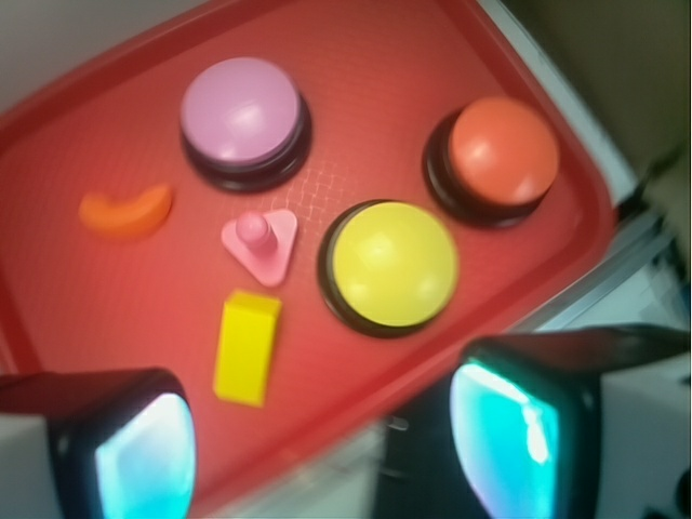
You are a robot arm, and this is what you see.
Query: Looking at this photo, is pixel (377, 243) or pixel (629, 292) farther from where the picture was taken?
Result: pixel (629, 292)
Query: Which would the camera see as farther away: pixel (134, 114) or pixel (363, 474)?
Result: pixel (134, 114)
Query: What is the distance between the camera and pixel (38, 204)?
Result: 23.0 centimetres
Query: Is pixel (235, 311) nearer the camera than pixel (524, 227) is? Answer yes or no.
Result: yes
